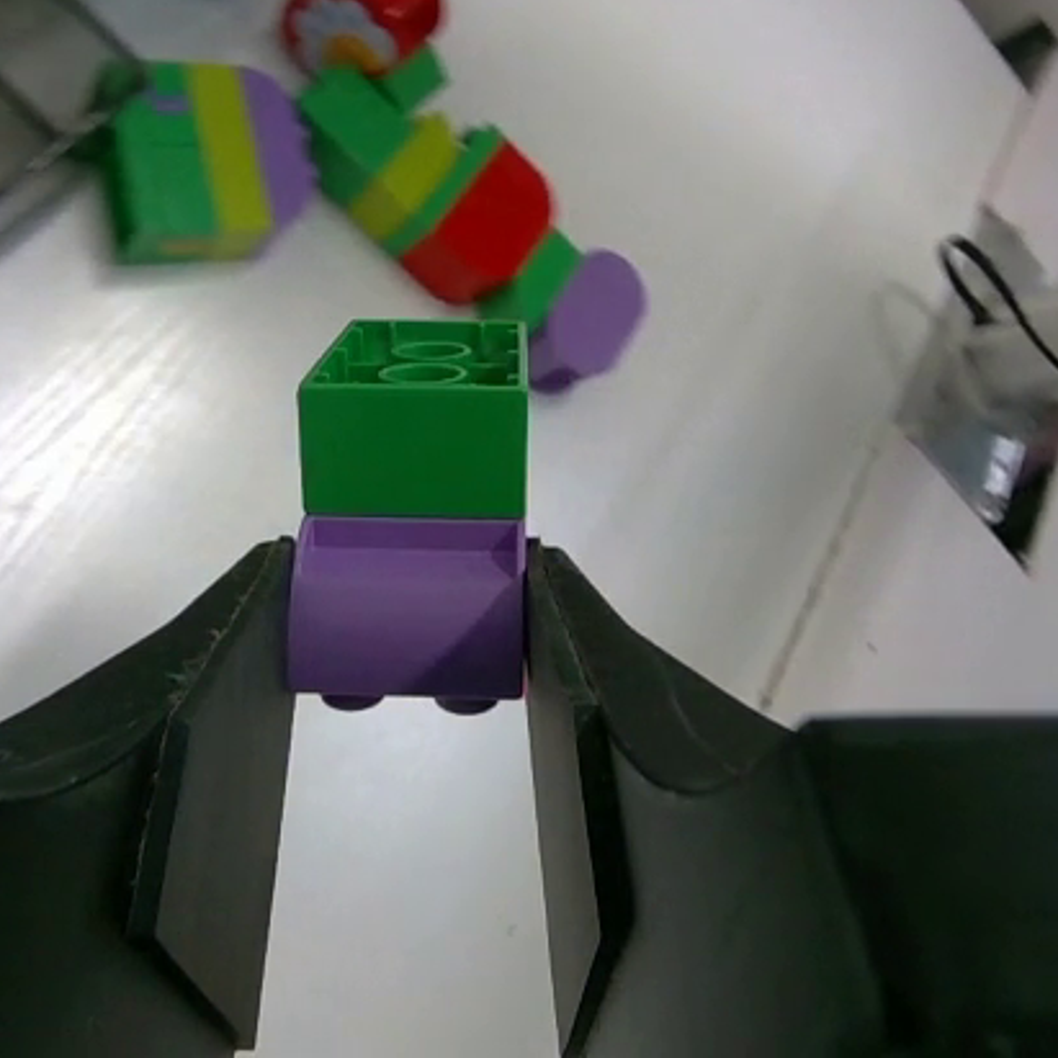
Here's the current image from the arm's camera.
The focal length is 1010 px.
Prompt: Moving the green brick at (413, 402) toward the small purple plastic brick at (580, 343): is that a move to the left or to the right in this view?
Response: right

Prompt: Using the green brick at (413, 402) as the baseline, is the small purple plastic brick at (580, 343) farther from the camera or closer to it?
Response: farther

